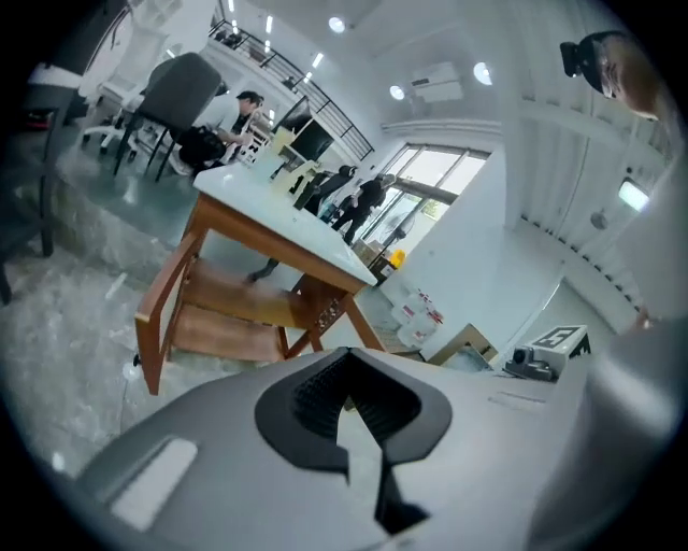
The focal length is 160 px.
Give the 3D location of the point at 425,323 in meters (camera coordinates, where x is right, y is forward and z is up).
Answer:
(0.973, 1.804, -0.647)

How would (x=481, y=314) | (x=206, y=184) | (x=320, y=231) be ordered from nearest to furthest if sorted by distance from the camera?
(x=206, y=184) < (x=320, y=231) < (x=481, y=314)

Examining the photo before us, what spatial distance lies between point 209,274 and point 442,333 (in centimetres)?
278.7

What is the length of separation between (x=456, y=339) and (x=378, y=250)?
2204 millimetres

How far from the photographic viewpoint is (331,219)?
543.5 centimetres

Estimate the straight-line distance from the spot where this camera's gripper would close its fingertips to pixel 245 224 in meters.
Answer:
0.332

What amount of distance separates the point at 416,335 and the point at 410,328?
0.112 meters

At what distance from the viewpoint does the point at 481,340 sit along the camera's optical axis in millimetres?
1747

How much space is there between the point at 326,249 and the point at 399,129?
6.778 meters

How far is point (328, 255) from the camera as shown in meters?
0.433

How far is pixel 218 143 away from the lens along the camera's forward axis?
961mm

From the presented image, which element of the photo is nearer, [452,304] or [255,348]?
[255,348]

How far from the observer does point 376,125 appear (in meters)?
4.908

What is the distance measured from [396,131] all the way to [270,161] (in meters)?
6.767

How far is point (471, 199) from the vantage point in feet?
8.270

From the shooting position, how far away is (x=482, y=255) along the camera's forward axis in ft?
7.039

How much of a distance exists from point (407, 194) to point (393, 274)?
8.503 ft

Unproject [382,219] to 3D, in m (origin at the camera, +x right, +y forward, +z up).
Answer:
(1.044, 4.415, 1.463)

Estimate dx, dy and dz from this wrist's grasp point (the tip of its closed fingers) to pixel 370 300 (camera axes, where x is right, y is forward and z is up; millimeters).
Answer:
(327, 2023, -354)

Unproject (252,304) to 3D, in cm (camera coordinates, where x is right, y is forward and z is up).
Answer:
(-33.9, 53.5, -12.2)

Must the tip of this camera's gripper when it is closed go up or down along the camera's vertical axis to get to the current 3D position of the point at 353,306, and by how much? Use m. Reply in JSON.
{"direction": "down", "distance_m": 0.074}

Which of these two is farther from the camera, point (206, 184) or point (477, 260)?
point (477, 260)

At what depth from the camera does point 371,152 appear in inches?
217.31

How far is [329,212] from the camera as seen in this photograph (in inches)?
209.37

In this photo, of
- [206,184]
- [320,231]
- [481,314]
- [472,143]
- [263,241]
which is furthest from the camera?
[472,143]

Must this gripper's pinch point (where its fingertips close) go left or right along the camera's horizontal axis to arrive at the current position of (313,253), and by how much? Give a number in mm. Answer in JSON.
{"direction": "left", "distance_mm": 93}

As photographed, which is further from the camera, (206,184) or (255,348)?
(255,348)
